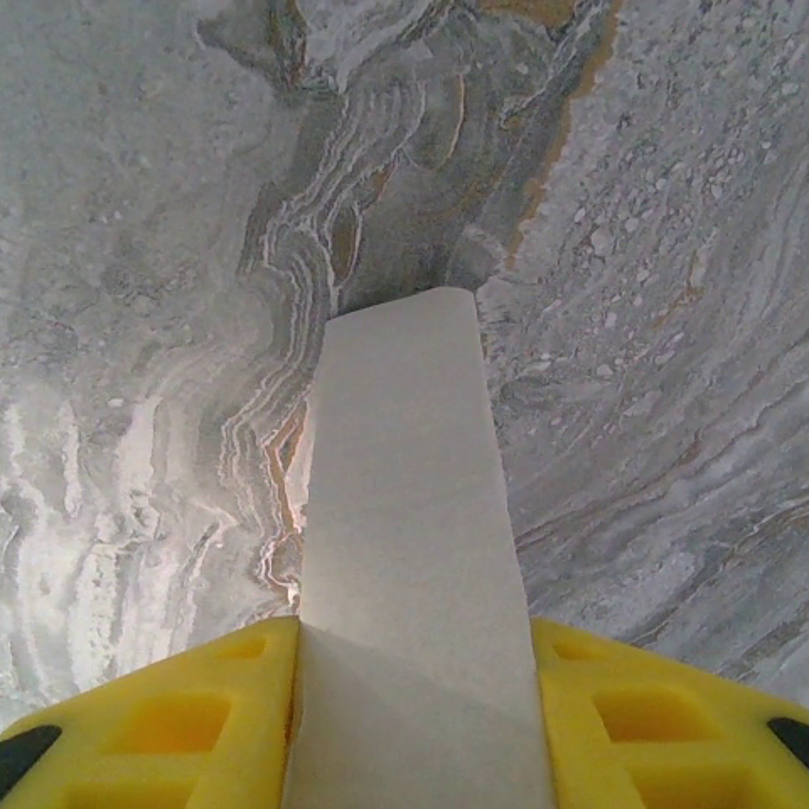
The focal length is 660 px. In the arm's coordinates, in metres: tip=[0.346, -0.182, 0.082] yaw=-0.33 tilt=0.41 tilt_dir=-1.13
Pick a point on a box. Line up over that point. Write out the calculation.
Box: pixel (407, 508)
Going straight down, the gripper lands at: (312, 361)
Offset right in the image ≈ 0.004 m
Offset up in the image ≈ 0.015 m (as if seen from straight overhead; perspective puts the point's pixel below the landing spot)
Image right, in the arm's axes = (cos(yaw), sin(yaw)) = (cos(-0.33), sin(-0.33)) = (0.946, -0.324)
Image up, in the arm's axes = (-sin(yaw), cos(yaw)) = (0.324, 0.946)
Move = offset right · image right + offset up · image up = 0.004 · (0.946, -0.324) + 0.015 · (0.324, 0.946) = (0.009, 0.013) m
Target = tip + move = (0.346, -0.182) + (0.009, 0.013) = (0.355, -0.169) m
Distance to move = √(0.009² + 0.013²) = 0.016 m
Already lined up (within 0.02 m)? 0.016 < 0.02, so yes
